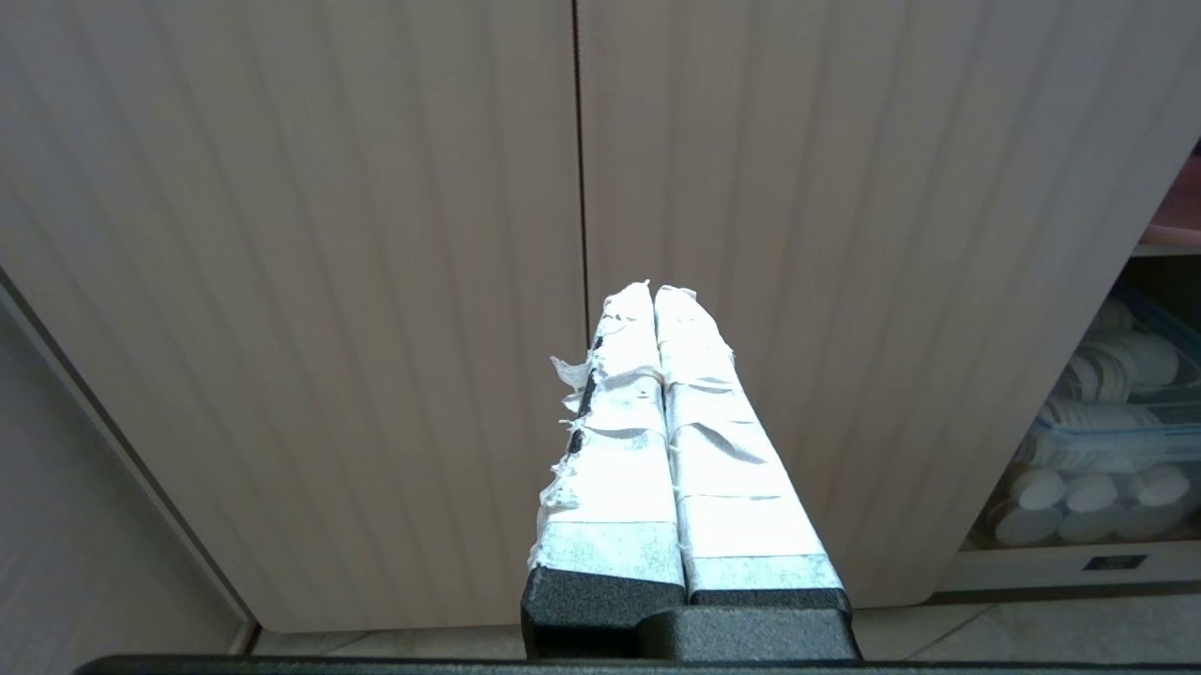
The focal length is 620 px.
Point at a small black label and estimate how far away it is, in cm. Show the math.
Pixel: (1107, 561)
Edge pixels: (1087, 563), (1142, 561)
Size in pixels = √((1142 - 1087)² + (563 - 561)²) = 55 px
True size ≈ 6.6 cm
Depth = focal length × true size / size in pixels = 620 × 6.6 / 55 = 74.4 cm
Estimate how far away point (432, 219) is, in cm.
42.0
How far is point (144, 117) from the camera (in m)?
0.373
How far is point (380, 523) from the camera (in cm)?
63.1
